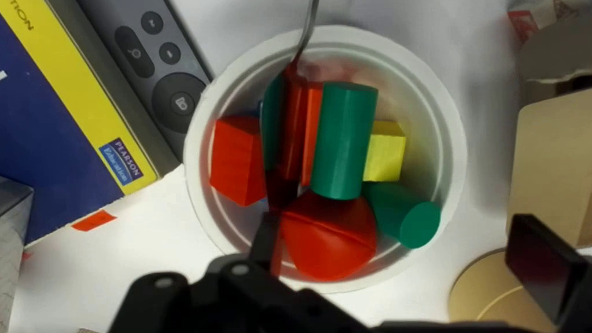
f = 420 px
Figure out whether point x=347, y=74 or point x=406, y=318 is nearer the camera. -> point x=347, y=74
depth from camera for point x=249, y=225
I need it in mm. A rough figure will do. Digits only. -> 268
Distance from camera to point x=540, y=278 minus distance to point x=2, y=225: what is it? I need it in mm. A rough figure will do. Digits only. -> -98
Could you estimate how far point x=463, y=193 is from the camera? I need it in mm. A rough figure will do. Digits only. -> 298
